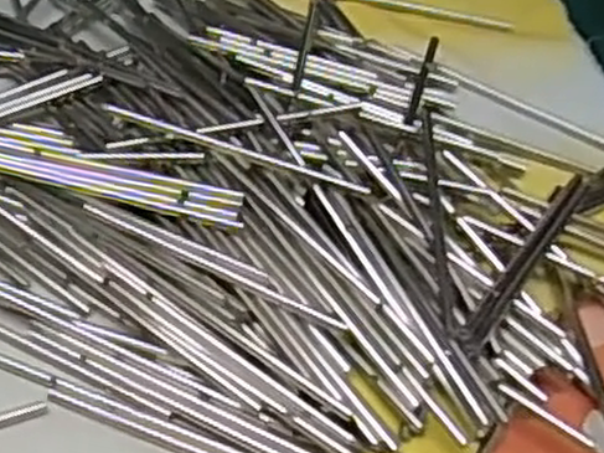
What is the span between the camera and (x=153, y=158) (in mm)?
426

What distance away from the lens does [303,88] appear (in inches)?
18.67

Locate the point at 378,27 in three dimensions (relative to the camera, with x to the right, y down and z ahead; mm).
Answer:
(39, -109, 532)

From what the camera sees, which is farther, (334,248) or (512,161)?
(512,161)

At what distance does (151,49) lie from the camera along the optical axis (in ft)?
1.540

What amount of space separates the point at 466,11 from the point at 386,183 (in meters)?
0.165

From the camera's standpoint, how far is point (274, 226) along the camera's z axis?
1.350 ft

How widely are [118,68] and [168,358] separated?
0.159 meters

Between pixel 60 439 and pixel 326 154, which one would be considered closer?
pixel 60 439

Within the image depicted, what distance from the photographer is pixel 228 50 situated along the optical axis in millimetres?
481

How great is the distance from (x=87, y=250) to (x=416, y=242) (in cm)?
13.9

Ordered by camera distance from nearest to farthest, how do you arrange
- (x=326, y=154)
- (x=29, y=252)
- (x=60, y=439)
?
(x=60, y=439) → (x=29, y=252) → (x=326, y=154)

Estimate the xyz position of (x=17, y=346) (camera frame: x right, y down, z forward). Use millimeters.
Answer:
(-114, 49, 363)

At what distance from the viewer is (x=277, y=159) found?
43.3cm

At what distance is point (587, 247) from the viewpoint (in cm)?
45.0

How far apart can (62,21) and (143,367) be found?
0.219 m

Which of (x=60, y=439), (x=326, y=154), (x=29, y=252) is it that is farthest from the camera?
(x=326, y=154)

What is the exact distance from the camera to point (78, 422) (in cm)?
35.0

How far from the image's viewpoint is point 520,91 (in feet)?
1.737

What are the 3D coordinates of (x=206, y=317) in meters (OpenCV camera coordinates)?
(-0.039, 0.037, 0.382)

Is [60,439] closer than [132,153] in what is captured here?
Yes

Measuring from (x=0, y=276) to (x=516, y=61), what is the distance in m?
0.305

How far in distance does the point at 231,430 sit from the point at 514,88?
265 mm
